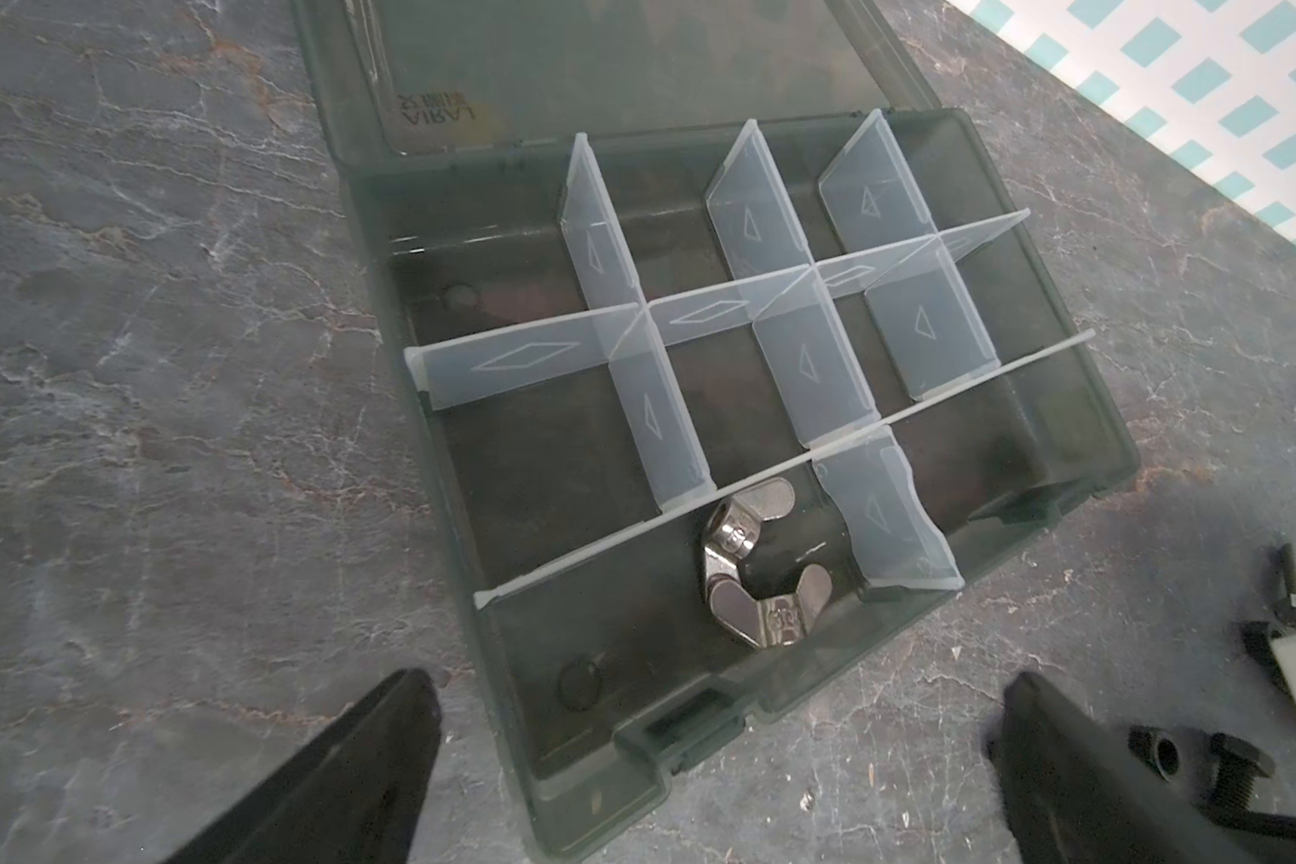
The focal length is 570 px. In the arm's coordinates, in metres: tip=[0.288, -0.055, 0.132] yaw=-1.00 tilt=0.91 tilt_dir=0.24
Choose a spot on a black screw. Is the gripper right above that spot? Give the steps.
Black screw: at (1243, 763)
Going straight down, the gripper lands at: (572, 666)
Error right in the picture ≈ 0.337 m
Error up in the picture ≈ -0.053 m
Picture right, in the arm's axes = (cos(yaw), sin(yaw)) = (cos(-1.00), sin(-1.00)) = (0.540, -0.841)
Picture up, in the arm's axes = (-sin(yaw), cos(yaw)) = (0.841, 0.540)
Move = error right × picture right + error up × picture up = 0.337 × (0.540, -0.841) + (-0.053) × (0.841, 0.540) = (0.137, -0.312) m
Goal = tip + move = (0.288, -0.055) + (0.137, -0.312) = (0.425, -0.367) m
Distance to move = √(0.137² + (-0.312)²) = 0.341 m
Lined up (within 0.02 m)? 0.341 ≥ 0.02, so no
